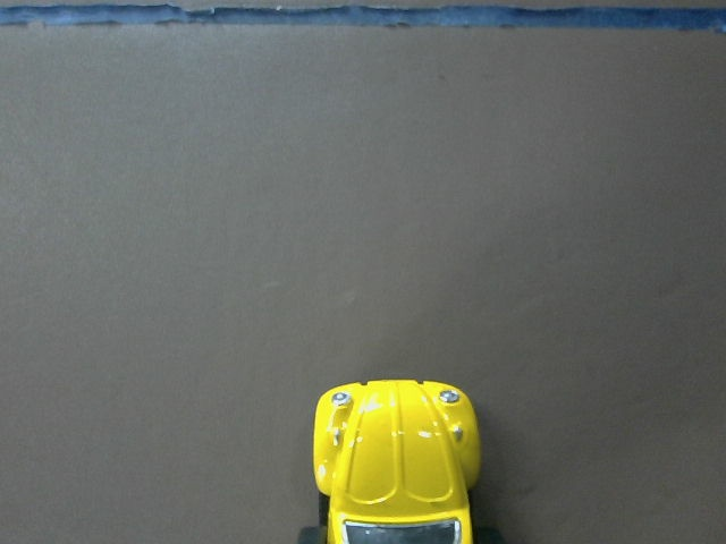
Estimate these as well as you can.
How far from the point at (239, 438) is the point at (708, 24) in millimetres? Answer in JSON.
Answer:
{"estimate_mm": 234}
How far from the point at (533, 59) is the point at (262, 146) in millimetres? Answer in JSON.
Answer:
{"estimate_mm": 109}
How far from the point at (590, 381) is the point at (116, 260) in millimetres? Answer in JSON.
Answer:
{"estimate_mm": 168}
